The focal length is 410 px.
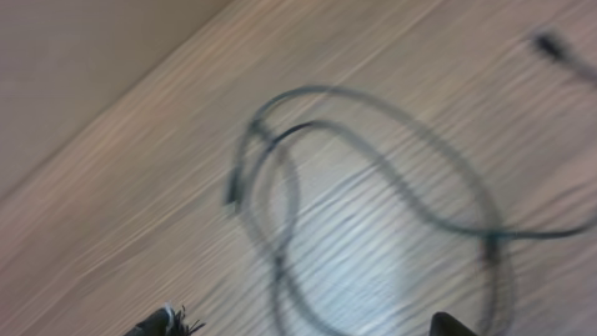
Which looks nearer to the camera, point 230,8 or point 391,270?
point 391,270

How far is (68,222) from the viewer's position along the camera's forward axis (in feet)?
1.58

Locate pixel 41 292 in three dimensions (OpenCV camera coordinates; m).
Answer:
(-0.298, 0.145, 0.471)

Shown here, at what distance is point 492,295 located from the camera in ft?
1.15

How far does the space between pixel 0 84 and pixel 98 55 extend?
93 mm

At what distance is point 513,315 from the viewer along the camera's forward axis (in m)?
0.34

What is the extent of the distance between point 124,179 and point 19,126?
120mm

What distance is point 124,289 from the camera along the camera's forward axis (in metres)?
0.45

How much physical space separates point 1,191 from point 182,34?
0.30 meters

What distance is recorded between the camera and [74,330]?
45.0 cm

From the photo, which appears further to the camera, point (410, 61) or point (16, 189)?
point (16, 189)

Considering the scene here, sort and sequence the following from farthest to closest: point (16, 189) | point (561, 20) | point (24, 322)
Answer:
1. point (16, 189)
2. point (24, 322)
3. point (561, 20)

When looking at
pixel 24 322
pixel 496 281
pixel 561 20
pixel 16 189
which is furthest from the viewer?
pixel 16 189

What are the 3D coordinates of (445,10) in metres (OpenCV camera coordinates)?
(0.152, -0.162, 0.417)

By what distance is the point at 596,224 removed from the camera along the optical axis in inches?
13.39

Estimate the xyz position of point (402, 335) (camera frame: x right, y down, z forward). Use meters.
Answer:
(0.096, 0.153, 0.362)

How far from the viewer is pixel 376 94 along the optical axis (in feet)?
1.37

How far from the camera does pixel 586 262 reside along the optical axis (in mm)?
336

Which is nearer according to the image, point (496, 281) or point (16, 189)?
point (496, 281)

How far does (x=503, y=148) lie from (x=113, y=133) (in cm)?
43.1

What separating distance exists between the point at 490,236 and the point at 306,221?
17.3 cm

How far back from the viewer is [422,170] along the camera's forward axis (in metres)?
0.39

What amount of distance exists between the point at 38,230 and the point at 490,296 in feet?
1.66
